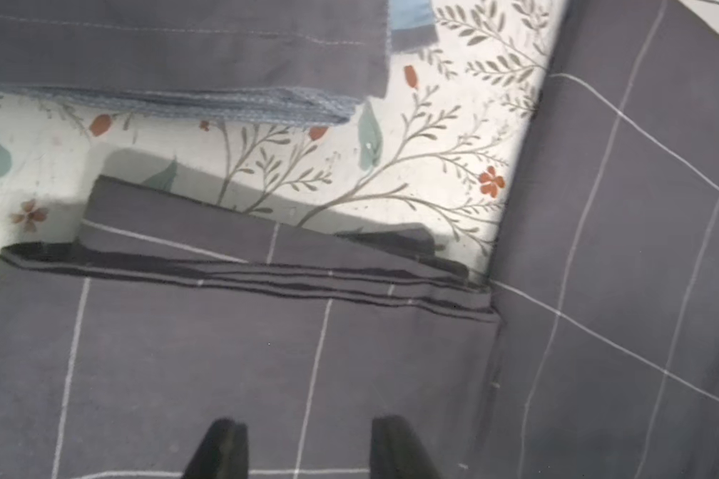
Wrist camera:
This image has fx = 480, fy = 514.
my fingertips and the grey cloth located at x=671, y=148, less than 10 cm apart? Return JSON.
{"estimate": false}

